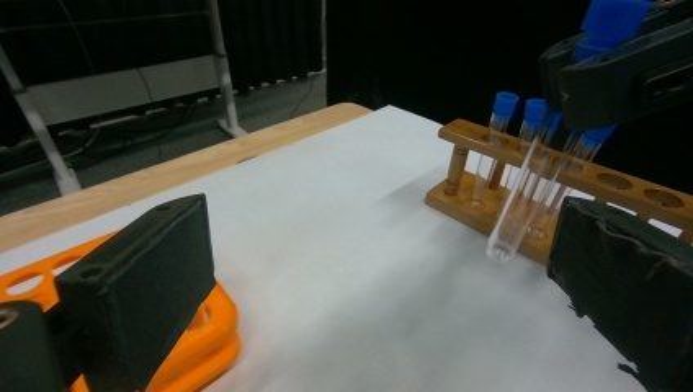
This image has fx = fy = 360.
(1) Can you see whether point [236, 90] or point [115, 33] is farther from the camera?
Solution: My answer is point [236, 90].
(2) Camera-to-point [306, 110] range? No need to be exact.
Solution: Close to 211 cm.
(3) What is the distance between the camera and point [170, 236]? No need to be exact.
Solution: It's roughly 7 cm from the lens.
(4) How far from the camera would you say point [329, 71] is? No need to be exact.
Solution: It's 150 cm away.
